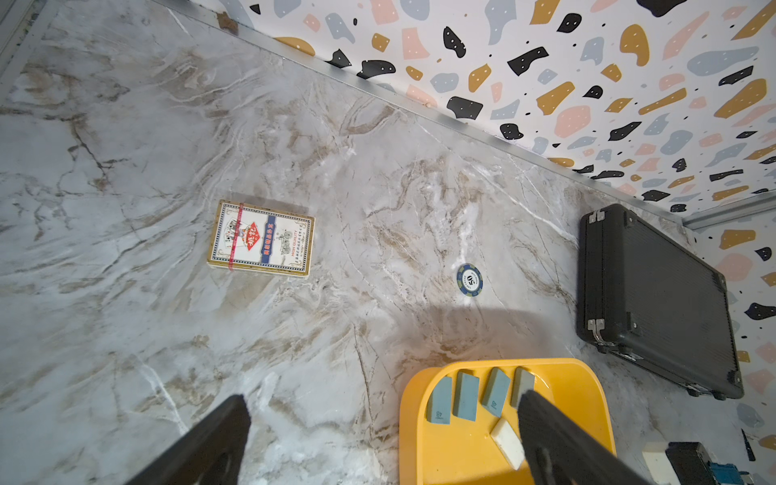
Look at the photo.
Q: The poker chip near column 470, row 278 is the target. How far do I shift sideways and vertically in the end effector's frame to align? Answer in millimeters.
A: right by 113mm, then down by 102mm
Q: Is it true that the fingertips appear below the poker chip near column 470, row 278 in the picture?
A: yes
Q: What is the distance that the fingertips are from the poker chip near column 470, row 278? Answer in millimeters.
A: approx. 286mm
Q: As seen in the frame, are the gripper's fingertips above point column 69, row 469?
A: yes
